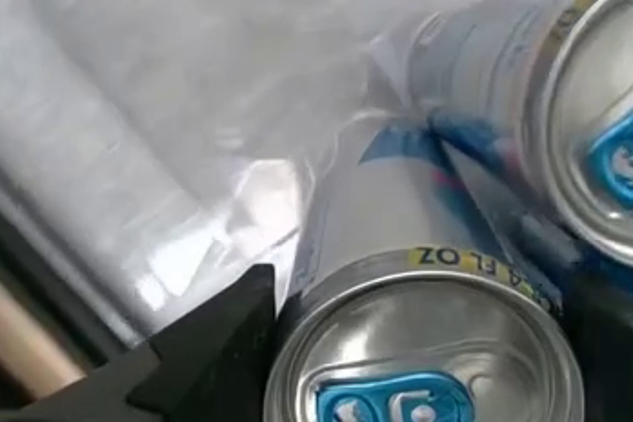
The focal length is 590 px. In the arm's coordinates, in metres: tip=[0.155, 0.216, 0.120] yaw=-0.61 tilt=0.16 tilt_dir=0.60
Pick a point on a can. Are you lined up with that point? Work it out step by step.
Can: pixel (422, 408)
Where the gripper would land: (426, 297)
Error right in the picture ≈ -0.003 m
Error up in the picture ≈ -0.012 m
Picture right, in the arm's axes = (cos(yaw), sin(yaw)) = (cos(-0.61), sin(-0.61)) = (0.820, -0.573)
Picture up, in the arm's axes = (-sin(yaw), cos(yaw)) = (0.573, 0.820)
Move = error right × picture right + error up × picture up = -0.003 × (0.820, -0.573) + (-0.012) × (0.573, 0.820) = (-0.009, -0.008) m
Goal = tip + move = (0.155, 0.216) + (-0.009, -0.008) = (0.146, 0.208) m
Length of the move = √((-0.009)² + (-0.008)²) = 0.012 m
Lined up (within 0.02 m)? 0.012 < 0.02, so yes
